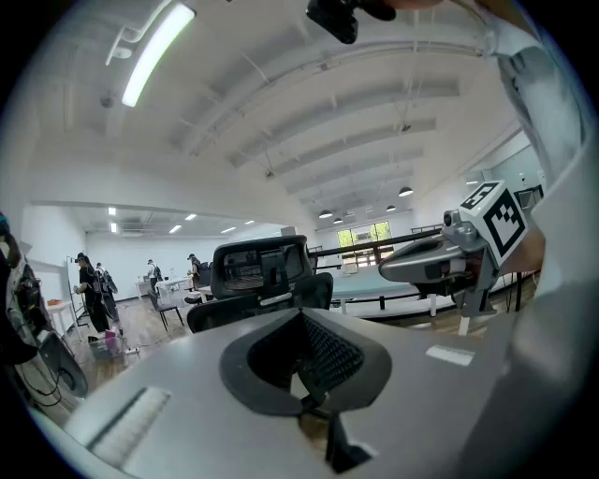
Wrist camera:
What is the true 3D distance from the point at (264,191) to the point at (379,118)?
(1) 5904 mm (2) 8832 mm (3) 2639 mm (4) 3947 mm
(4) 3947 mm
Now find how far the point at (313,279) is from the point at (182,169).
(1) 7186 mm (2) 3387 mm
(2) 3387 mm
Depth to the point at (323,326), please.
(1) 54 mm (2) 81 mm (3) 122 mm
(2) 81 mm
Let me know the depth of the point at (291,291).
(1) 402 mm (2) 801 mm (3) 1597 mm (4) 3184 mm
(1) 402 mm
The point at (275,239) vs the point at (264,191): is the first one nearer the camera?
(1) No (2) Yes
(2) Yes
